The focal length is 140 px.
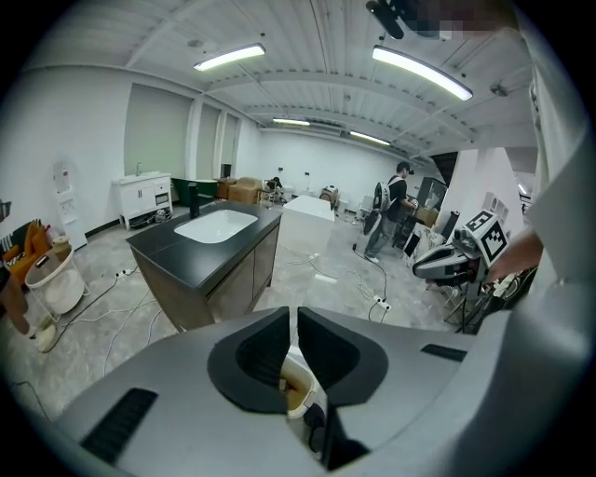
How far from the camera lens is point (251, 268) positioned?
733mm

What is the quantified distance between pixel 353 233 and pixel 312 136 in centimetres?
375.2

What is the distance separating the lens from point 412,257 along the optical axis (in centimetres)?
215.3

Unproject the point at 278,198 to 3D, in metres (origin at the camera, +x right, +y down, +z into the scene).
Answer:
(-0.486, -1.359, 4.493)

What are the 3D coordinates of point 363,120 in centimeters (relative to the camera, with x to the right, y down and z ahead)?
(186.7, -320.3, 286.3)

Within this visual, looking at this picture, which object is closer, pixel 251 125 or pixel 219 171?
pixel 219 171

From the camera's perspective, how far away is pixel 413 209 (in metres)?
1.78

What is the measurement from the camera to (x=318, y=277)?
5.273 ft

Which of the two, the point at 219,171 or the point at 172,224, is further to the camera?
the point at 219,171

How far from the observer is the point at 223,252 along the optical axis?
48.7 cm

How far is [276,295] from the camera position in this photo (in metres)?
1.26

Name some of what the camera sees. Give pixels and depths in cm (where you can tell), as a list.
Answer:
- sink (211,232): 75.4 cm
- bin (296,390)
- person (396,204): 185.1 cm

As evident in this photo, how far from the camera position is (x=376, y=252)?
7.337 feet

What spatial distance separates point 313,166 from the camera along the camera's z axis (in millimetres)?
4732

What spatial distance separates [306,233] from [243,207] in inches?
43.51

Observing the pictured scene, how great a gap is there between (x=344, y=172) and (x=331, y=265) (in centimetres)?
406.8

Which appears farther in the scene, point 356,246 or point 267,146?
point 267,146

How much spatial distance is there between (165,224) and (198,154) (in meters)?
3.68
